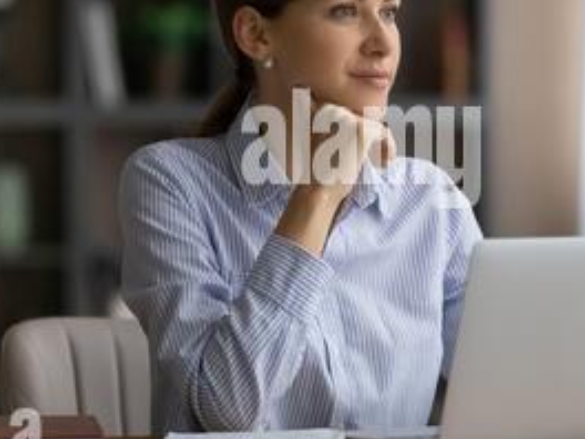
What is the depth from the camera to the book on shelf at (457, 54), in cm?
992.1
